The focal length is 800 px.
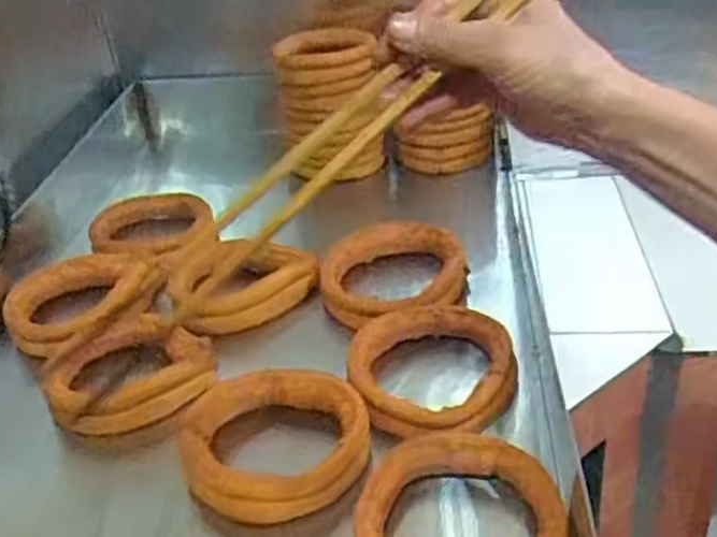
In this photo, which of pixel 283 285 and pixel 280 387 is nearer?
pixel 280 387

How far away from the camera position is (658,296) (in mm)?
975

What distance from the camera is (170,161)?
1608mm

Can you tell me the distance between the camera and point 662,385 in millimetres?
997

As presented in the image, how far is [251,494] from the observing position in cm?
67.1

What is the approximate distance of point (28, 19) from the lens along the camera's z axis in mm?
1216

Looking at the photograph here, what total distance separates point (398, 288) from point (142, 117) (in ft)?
2.361

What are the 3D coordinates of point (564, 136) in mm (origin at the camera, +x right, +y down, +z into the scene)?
(106, -68, 407)

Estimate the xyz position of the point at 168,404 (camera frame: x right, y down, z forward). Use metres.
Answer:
(-0.187, 0.134, 0.794)

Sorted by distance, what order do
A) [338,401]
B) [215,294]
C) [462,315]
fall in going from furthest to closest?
[215,294], [462,315], [338,401]

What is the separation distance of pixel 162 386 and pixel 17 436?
322 millimetres

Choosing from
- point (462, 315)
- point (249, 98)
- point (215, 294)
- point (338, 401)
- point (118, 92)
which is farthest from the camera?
point (249, 98)

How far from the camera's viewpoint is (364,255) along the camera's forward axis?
3.389 feet

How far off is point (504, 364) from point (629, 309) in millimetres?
311

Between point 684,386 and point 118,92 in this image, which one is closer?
point 684,386

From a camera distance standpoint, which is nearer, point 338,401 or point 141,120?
point 338,401

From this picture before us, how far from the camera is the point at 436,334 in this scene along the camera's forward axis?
84.3cm

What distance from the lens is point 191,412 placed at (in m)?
0.791

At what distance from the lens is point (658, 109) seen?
38.9 cm

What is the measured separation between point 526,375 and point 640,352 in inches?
11.20

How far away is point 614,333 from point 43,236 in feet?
2.613

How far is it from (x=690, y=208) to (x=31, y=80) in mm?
1158

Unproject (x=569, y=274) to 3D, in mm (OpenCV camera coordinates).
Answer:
(254, 7, 949)
